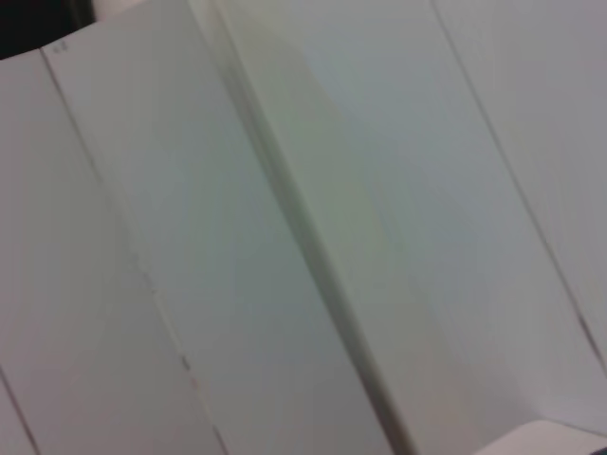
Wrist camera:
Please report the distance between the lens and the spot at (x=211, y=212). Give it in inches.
The estimated depth of the spot at (x=211, y=212) from the camera is 38in.
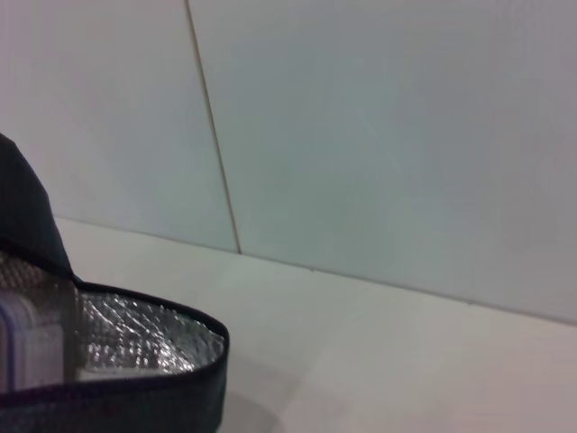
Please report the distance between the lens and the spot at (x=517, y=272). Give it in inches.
The estimated depth of the spot at (x=517, y=272) from the camera is 14in.
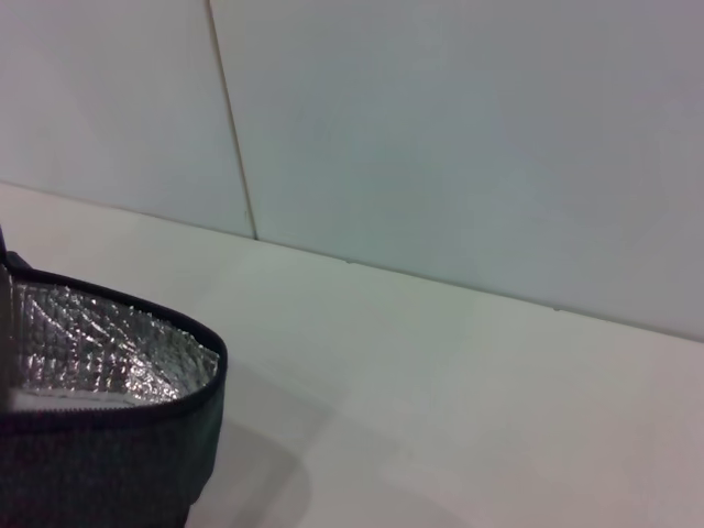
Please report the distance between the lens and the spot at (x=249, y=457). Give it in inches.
The estimated depth of the spot at (x=249, y=457) from the camera is 11in.
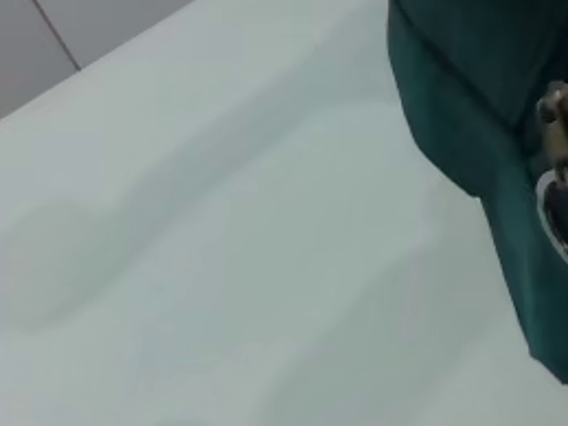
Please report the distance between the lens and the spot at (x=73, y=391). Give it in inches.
The estimated depth of the spot at (x=73, y=391) from the camera is 22in.
